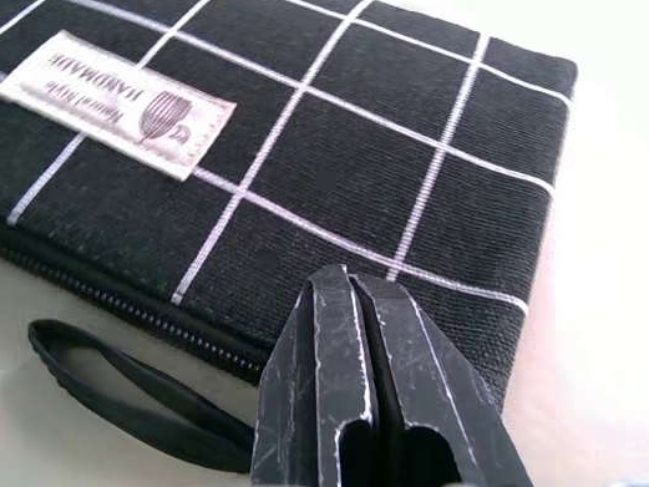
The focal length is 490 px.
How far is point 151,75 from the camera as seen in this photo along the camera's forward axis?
0.131 m

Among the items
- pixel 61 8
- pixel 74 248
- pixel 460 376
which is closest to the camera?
pixel 460 376

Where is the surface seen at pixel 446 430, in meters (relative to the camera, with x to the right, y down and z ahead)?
(0.014, 0.022, 0.058)

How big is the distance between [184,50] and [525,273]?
10.9cm

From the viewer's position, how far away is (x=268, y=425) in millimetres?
61

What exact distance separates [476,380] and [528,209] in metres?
0.073

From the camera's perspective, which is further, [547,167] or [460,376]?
[547,167]

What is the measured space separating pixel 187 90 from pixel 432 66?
7.3cm

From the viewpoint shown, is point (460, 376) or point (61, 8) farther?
point (61, 8)

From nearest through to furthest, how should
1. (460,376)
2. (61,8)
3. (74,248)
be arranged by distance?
(460,376) < (74,248) < (61,8)

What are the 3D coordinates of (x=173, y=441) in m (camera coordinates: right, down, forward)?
(-0.033, 0.043, 0.106)

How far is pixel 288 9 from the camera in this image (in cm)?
15.3

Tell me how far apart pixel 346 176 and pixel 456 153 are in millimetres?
32

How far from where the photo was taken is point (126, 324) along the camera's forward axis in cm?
11.5

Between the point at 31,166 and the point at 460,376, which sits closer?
the point at 460,376

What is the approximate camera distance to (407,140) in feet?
0.430

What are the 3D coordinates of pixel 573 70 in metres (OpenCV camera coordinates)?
(0.081, -0.057, 0.160)

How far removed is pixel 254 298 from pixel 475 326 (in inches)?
1.87

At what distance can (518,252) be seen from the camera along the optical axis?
0.119 meters

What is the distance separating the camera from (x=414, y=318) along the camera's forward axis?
7.3cm

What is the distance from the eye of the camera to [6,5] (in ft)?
0.457

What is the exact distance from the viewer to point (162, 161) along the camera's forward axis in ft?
0.384
